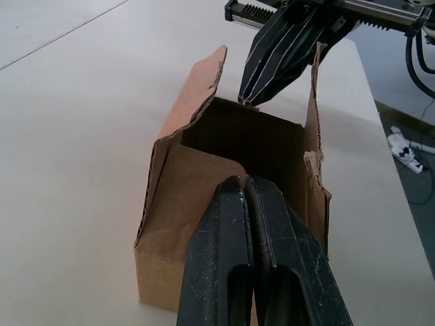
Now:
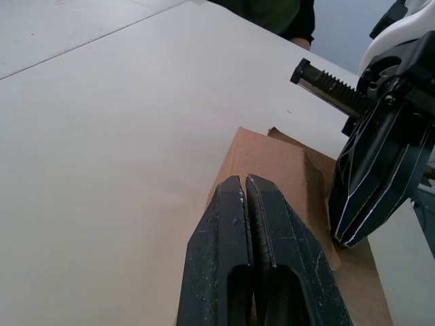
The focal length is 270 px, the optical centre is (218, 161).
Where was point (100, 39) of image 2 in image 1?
[84, 26]
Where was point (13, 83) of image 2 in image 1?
[3, 76]
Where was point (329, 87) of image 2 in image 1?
moved
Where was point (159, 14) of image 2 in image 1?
out of view
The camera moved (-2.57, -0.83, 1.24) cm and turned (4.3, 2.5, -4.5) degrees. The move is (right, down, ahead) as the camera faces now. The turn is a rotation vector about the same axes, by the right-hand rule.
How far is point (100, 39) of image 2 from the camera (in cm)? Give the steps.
Match in image 1: (84, 26)
Lens distortion: small
Without the rotation = (84, 26) rotated by (-4.3, -2.5, 4.5) degrees = (84, 38)
Shift in x = 84 - 100 = -16 px
Pixels from centre = 84 - 218 = -134 px
Depth = (focal length * move right - pixels from centre * move ahead) / shift = (270 * (-2.57) - (-134) * 1.24) / (-16) = (-693.9 - (-166.16)) / (-16) = -527.74 / (-16) = 33.0 cm
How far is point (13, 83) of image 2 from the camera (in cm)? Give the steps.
Match in image 1: (3, 76)
Lens distortion: small
Without the rotation = (3, 76) rotated by (-4.3, -2.5, 4.5) degrees = (-5, 78)
Shift in x = -5 - 13 = -18 px
Pixels from centre = -5 - 218 = -223 px
Depth = (focal length * move right - pixels from centre * move ahead) / shift = (270 * (-2.57) - (-223) * 1.24) / (-18) = (-693.9 - (-276.52)) / (-18) = -417.38 / (-18) = 23.2 cm
